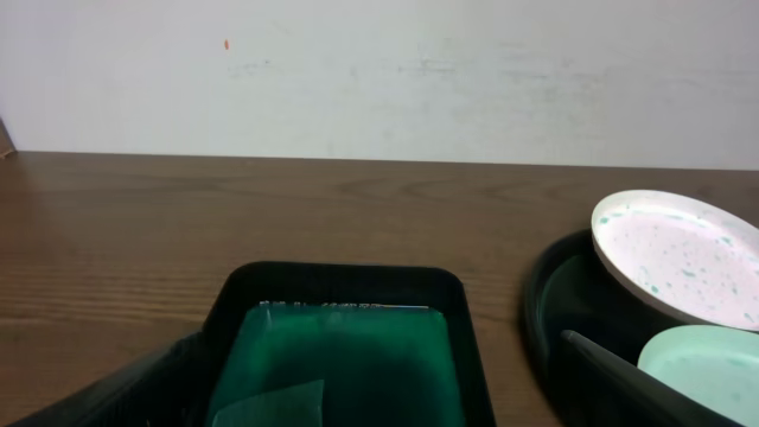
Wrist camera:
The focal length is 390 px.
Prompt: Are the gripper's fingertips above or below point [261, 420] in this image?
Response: Above.

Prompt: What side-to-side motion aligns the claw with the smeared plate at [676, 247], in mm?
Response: Right: 306 mm.

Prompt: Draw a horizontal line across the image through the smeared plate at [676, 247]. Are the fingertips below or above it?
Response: Below.

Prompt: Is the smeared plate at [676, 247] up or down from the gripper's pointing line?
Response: Down.

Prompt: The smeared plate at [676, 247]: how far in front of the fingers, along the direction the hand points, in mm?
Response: ~271 mm.

